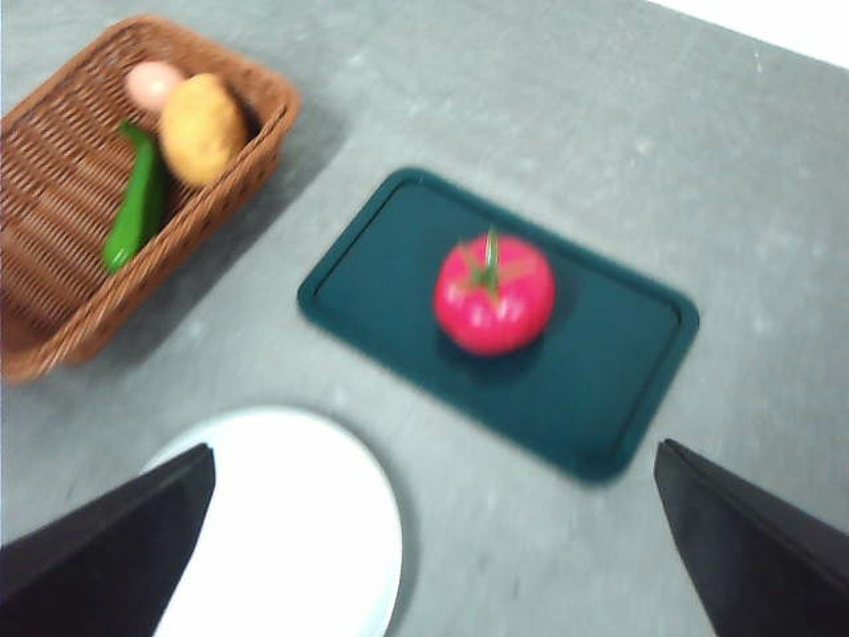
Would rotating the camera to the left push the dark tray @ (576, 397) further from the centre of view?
yes
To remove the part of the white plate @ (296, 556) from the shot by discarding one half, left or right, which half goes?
left
